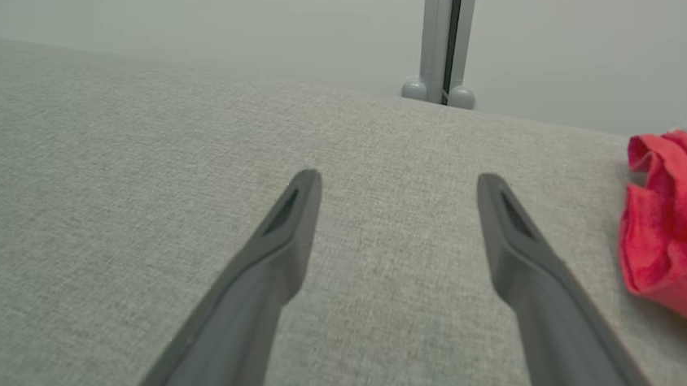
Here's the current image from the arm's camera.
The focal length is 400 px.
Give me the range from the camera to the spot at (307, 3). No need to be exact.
55 centimeters.
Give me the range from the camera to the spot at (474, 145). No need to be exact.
23 centimeters.
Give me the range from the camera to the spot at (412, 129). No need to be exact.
25 centimeters.
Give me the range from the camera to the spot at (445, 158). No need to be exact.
22 centimeters.
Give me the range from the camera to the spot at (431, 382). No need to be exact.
13 centimeters.
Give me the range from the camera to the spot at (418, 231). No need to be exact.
18 centimeters.
